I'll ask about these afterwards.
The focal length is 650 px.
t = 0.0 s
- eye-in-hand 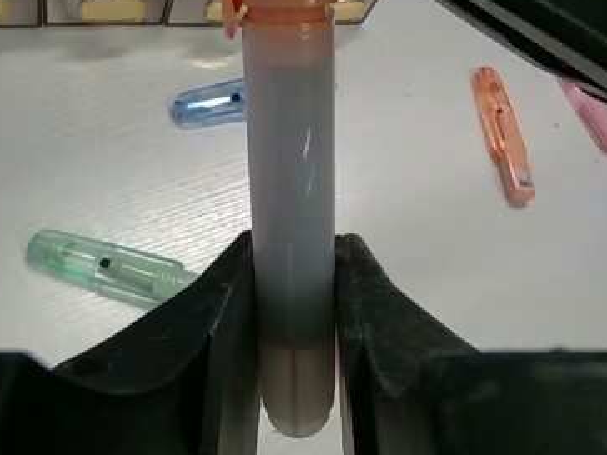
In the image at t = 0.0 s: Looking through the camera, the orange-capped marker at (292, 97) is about 3.8 inches away.
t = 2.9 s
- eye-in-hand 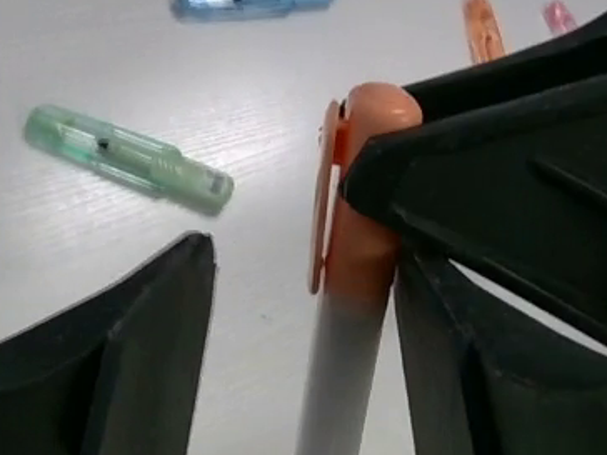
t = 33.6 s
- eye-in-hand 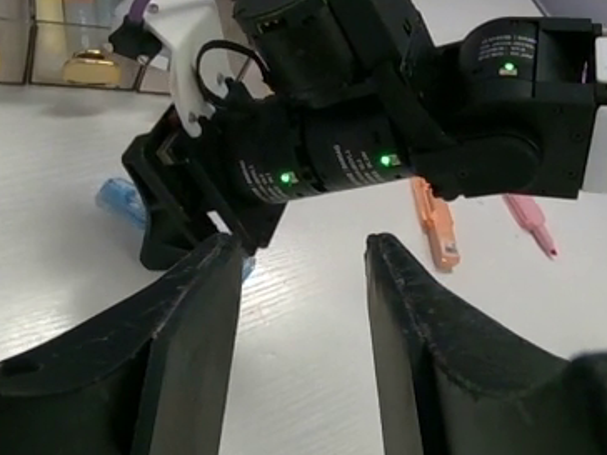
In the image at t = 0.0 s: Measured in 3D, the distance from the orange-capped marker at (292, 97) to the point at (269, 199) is 0.7 inches.
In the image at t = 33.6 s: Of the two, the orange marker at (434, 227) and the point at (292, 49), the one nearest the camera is the point at (292, 49).
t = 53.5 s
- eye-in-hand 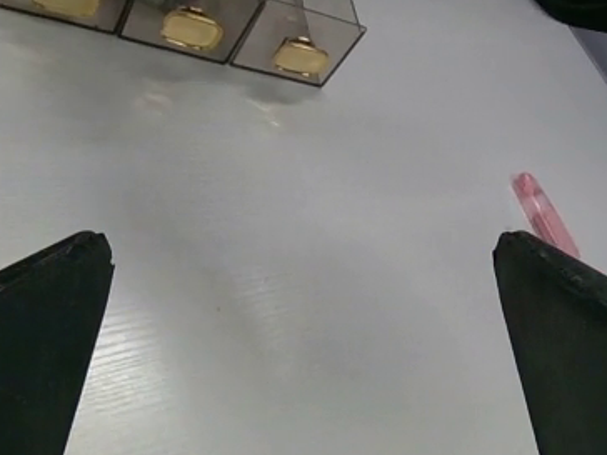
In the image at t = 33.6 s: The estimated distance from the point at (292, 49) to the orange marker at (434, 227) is 12.3 inches.
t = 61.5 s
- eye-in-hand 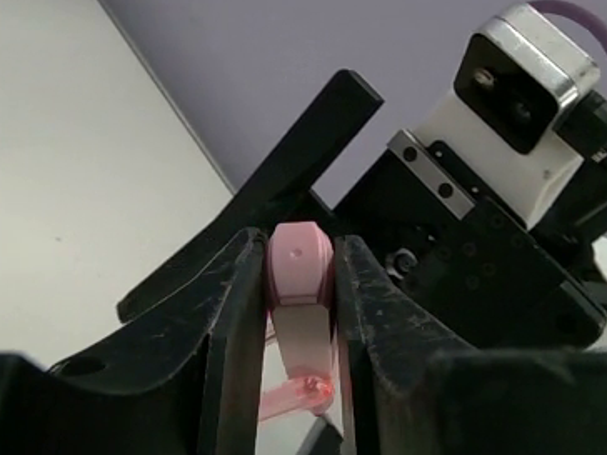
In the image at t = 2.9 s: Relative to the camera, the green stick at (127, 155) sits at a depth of 14.7 inches.
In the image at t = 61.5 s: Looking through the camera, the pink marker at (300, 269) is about 5.0 inches away.
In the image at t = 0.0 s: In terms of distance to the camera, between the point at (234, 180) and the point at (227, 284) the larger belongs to the point at (234, 180).
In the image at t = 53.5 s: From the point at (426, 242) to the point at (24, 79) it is 11.0 inches.
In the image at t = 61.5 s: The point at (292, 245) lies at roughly 5.2 inches from the camera.
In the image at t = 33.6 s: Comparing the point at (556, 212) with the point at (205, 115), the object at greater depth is the point at (556, 212).
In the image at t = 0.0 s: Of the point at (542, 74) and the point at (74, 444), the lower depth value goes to the point at (74, 444).
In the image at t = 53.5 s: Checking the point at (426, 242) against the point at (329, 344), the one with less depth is the point at (329, 344).
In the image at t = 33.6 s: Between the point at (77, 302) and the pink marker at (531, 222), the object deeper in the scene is the pink marker at (531, 222).
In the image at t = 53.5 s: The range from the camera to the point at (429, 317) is 16.8 inches.
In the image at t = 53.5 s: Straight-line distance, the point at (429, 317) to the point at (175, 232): 6.8 inches.
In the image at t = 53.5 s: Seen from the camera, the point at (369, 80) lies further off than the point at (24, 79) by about 6.2 inches.
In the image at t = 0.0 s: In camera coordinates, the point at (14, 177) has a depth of 14.8 inches.
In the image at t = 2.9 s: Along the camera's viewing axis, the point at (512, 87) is 5.8 inches out.
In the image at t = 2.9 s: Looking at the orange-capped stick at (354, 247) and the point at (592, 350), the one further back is the orange-capped stick at (354, 247).
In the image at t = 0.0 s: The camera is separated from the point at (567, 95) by 21.7 inches.
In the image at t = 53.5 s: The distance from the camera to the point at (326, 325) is 15.2 inches.
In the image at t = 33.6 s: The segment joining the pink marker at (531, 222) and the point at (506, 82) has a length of 14.8 inches.
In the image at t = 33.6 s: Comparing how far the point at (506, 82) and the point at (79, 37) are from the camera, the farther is the point at (79, 37).
